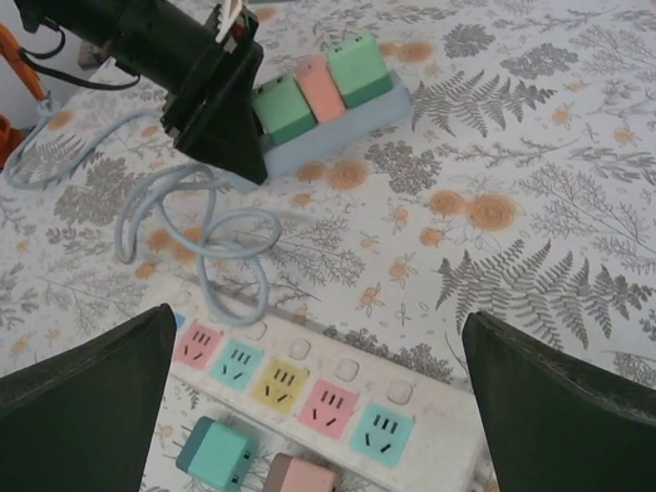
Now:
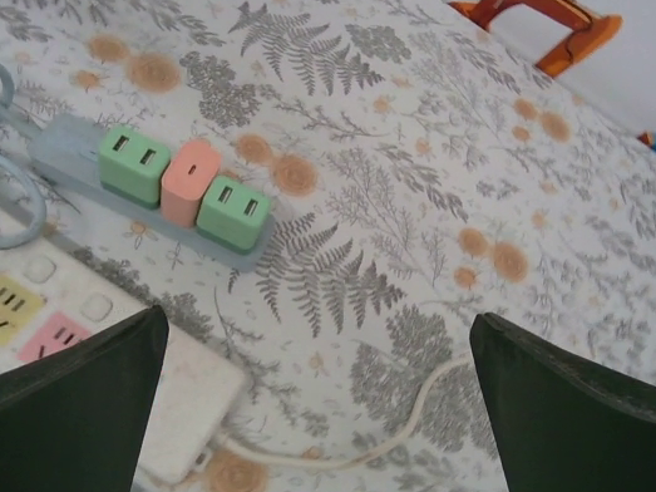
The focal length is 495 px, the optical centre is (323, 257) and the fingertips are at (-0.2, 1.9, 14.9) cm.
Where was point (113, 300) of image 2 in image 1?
[359, 362]
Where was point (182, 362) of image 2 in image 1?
[428, 402]
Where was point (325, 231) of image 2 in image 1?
[538, 252]
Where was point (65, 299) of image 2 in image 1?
[322, 368]
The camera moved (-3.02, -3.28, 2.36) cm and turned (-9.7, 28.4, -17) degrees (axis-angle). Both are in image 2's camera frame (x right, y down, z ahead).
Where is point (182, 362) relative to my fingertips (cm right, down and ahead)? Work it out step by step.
Same point in image 1: (428, 402)
Lens distortion: small
Corrected for the turn = (428, 402) rotated by (9.7, -28.4, 17) degrees = (145, 305)
Parallax in y = 305 - 362 = -57 px
Pixels from centre = 305 - 257 = 48 px
Depth = (focal length * move down - pixels from centre * move ahead) / parallax = (495 * (-3.28) - 48 * 2.36) / (-57) = (-1623.6 - 113.28) / (-57) = -1736.88 / (-57) = 30.5 cm
Right of the camera = (x - centre x) * depth / focal length = (182 - 323) * 30.5 / 495 = -8.7 cm
Down from the camera = (y - centre y) * depth / focal length = (362 - 257) * 30.5 / 495 = 6.5 cm
Offset = (right, down, depth) - fingertips = (-8.7, 6.5, 30.5) - (-0.2, 1.9, 14.9) = (-8.5, 4.6, 15.6) cm
Between the fingers? no
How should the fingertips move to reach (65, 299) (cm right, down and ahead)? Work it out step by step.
Same point in image 1: (322, 368)
Lens distortion: small
Corrected for the turn = (322, 368) rotated by (9.7, -28.4, 17) degrees = (35, 246)
Parallax in y = 246 - 299 = -53 px
Pixels from centre = 246 - 257 = -11 px
Depth = (focal length * move down - pixels from centre * move ahead) / parallax = (495 * (-3.28) - (-11) * 2.36) / (-53) = (-1623.6 - (-25.96)) / (-53) = -1597.64 / (-53) = 30.1 cm
Right of the camera ~ -15.9 cm
Down from the camera ~ 2.5 cm
Offset = (right, down, depth) - fingertips = (-15.9, 2.5, 30.1) - (-0.2, 1.9, 14.9) = (-15.7, 0.6, 15.2) cm
Between the fingers? no
